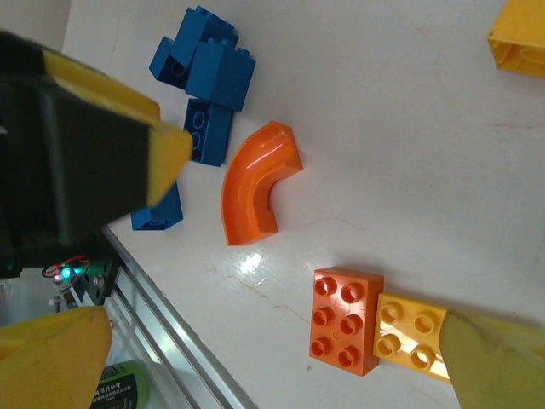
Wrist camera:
> How far do you reckon the orange brick at pixel (345, 319) is from the point at (311, 370)?
5.7 cm
> Check whether the distance from the camera to the yellow brick at pixel (409, 332) is below 40 cm.
Yes
> How much distance separates the camera from the orange brick at pixel (345, 319)?
16.7 cm
> Depth to the point at (311, 370), please.
20.2 cm
> Work out how far the orange arch at pixel (251, 183) is from the camera's viewpoint.
22.1 cm
> Depth check: is the point at (417, 243) in front of the point at (340, 38) from the camera's point of view?
Yes
> What depth does the camera see the point at (411, 156) at?
17.0 cm
